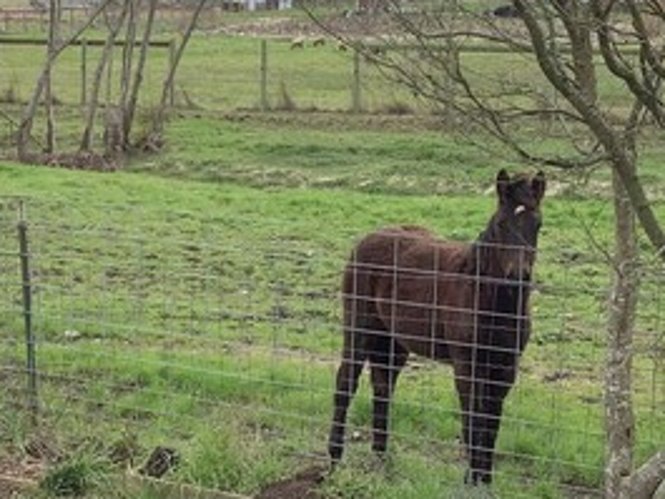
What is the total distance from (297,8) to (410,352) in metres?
1.67

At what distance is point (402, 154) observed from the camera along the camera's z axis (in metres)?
18.2

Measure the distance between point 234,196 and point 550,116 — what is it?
9841 mm

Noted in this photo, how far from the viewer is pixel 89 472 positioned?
5506mm

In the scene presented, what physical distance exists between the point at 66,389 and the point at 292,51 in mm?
28119

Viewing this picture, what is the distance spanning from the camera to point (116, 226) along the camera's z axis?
461 inches

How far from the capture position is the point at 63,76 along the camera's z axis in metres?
30.3

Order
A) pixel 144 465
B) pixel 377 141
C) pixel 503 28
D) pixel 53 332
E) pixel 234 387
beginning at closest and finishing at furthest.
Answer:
pixel 503 28 → pixel 144 465 → pixel 234 387 → pixel 53 332 → pixel 377 141

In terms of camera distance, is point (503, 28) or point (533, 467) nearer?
point (503, 28)

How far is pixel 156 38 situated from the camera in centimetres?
3377

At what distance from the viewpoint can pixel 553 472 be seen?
5731 mm

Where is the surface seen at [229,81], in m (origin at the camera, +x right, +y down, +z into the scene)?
(-2.42, -3.97, 29.30)

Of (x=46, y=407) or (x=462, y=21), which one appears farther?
(x=46, y=407)

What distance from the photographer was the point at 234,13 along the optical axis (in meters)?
33.4

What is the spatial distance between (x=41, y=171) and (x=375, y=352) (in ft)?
38.3

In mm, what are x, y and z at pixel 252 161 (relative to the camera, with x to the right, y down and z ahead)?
(-1182, -1303, 18388)

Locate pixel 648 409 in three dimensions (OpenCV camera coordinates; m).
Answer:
(1.66, 0.84, 6.58)

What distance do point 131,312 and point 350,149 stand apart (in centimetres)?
1064

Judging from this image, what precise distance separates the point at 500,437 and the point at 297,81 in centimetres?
2177

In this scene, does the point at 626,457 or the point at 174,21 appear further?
the point at 174,21

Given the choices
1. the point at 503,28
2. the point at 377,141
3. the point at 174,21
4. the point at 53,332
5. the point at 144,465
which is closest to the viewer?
the point at 503,28

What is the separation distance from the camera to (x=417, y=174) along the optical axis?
651 inches

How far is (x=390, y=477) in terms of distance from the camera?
213 inches
